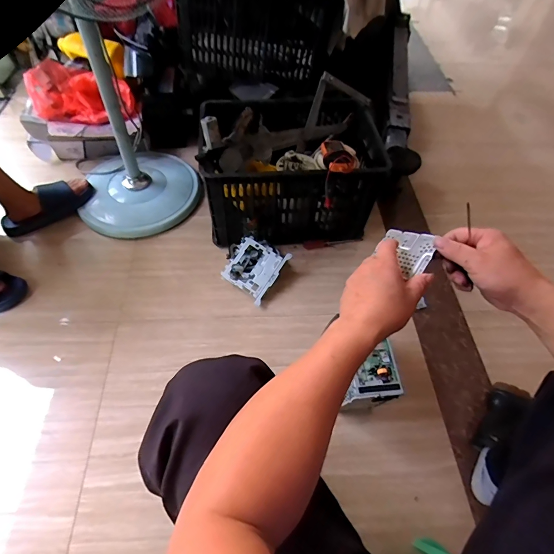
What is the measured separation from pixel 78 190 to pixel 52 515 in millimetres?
878

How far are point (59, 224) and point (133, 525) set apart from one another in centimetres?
87.8

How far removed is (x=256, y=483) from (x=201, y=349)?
0.656m

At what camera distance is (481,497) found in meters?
0.723

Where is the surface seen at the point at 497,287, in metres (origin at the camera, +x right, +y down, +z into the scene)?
(0.250, 0.012, 0.392)

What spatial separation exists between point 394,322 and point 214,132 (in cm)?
65.1

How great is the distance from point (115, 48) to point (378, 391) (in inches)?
50.42

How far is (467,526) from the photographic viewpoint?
2.327 ft

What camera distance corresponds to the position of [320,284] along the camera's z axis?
1.045 meters

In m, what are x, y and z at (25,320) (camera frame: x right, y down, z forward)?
(-0.666, 0.114, 0.920)

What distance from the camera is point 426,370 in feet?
2.950

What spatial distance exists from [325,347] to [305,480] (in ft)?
0.394

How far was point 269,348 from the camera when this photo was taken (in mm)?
919

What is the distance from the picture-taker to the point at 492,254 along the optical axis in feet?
1.298

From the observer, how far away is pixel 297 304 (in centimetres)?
99.5

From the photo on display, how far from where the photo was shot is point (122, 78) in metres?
1.157

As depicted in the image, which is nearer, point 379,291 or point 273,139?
point 379,291

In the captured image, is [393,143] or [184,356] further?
[393,143]

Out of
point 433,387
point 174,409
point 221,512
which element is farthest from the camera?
point 433,387

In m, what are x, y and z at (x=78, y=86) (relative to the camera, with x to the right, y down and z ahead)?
(-0.671, -0.643, 1.174)

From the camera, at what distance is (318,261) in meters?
1.076

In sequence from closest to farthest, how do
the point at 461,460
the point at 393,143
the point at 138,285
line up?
the point at 461,460 → the point at 138,285 → the point at 393,143

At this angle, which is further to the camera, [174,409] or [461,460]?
[461,460]
